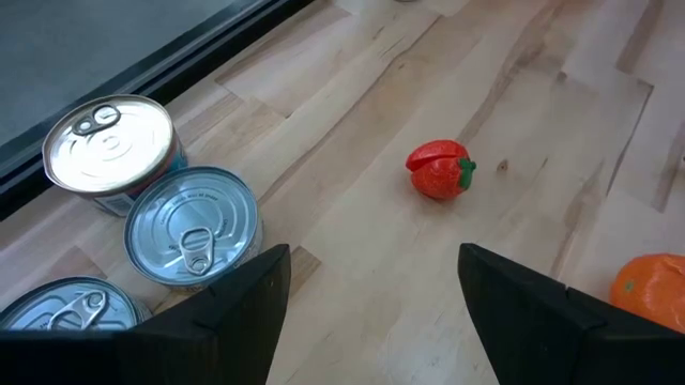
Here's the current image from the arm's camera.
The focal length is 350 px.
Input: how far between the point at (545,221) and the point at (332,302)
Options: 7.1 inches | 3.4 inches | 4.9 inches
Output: 7.1 inches
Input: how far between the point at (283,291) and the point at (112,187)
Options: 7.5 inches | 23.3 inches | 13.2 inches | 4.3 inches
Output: 7.5 inches
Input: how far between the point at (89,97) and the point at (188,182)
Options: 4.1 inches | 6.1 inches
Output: 6.1 inches
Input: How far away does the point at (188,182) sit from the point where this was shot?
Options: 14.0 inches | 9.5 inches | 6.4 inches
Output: 9.5 inches
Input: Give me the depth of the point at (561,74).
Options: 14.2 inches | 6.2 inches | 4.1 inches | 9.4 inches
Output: 14.2 inches
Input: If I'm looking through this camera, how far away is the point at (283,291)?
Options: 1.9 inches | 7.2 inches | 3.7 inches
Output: 3.7 inches
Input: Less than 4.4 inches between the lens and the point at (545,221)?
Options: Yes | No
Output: No
